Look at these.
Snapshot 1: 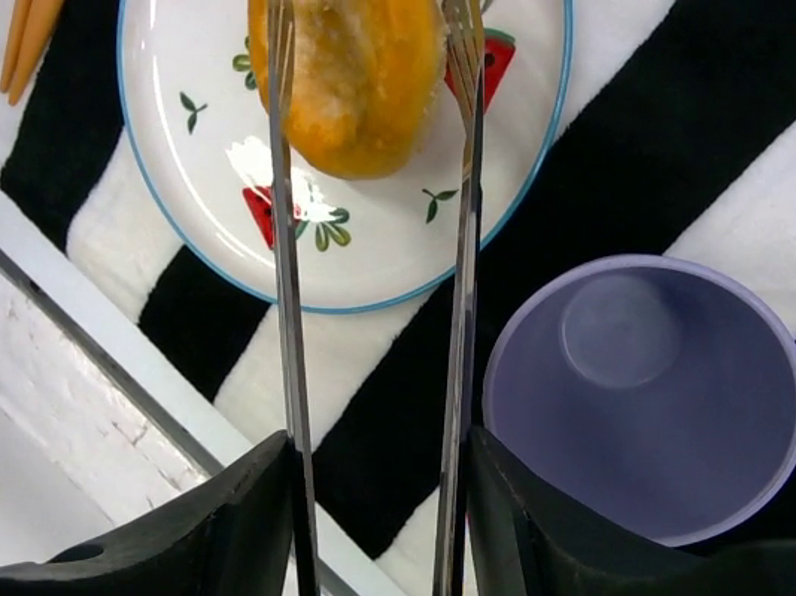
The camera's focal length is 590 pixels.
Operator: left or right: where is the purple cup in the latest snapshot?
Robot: Right.
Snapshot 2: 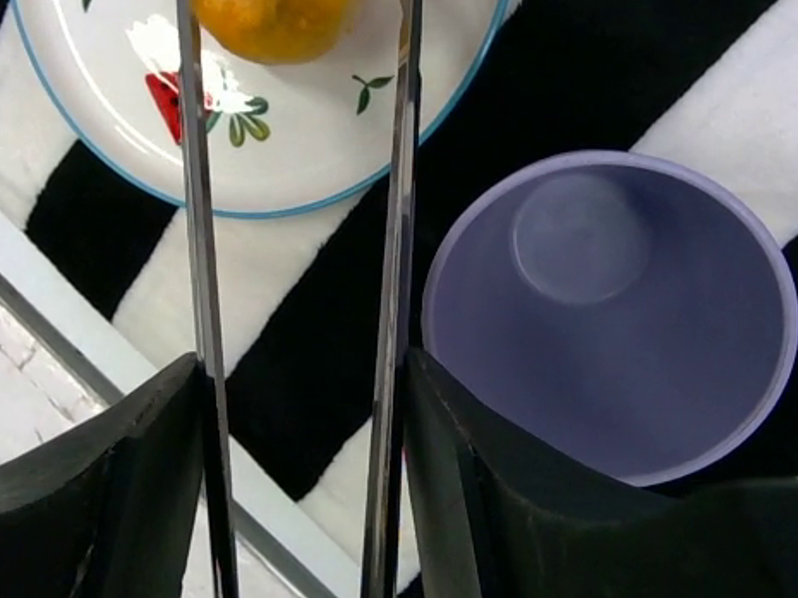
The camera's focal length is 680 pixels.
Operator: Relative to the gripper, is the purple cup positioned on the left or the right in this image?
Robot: Right.
